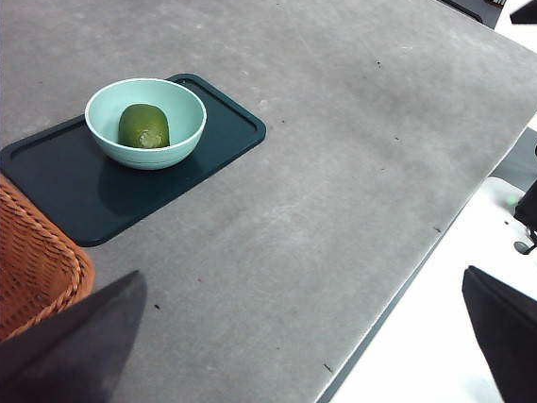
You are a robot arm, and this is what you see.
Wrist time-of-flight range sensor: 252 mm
> sideways offset the tray seen at (74, 187) vs gripper
Use a full sentence.
Measured sideways from the fingers, the position of the tray seen at (74, 187) is 240 mm to the left.
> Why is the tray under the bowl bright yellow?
The tray under the bowl isn't bright yellow; it's a very dark, nearly black colour.
> On which side, left or right, of the fingers is the avocado seen at (143, 125)? Use a full sentence.
In the photo, the avocado seen at (143, 125) is found to the left of the gripper.
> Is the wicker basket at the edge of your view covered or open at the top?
open at the top
> Moving forward 700 mm along where it's aimed, does the hand stay short of the avocado seen at (143, 125)? Yes or no?
no
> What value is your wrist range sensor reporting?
252 mm
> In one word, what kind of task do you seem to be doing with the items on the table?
Sorting
